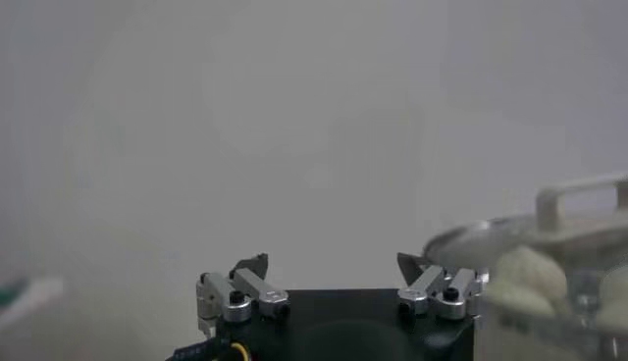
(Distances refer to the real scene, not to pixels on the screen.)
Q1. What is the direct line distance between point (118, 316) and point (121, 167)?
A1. The vector from point (118, 316) to point (121, 167) has a length of 10.9 in.

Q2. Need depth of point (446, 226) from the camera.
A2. The range from the camera to point (446, 226) is 23.7 in.

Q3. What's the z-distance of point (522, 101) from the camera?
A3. The depth of point (522, 101) is 23.3 in.

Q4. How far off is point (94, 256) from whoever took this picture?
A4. The range from the camera to point (94, 256) is 22.9 in.

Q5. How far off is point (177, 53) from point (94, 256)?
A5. Measured point to point, point (94, 256) and point (177, 53) are 15.6 in apart.

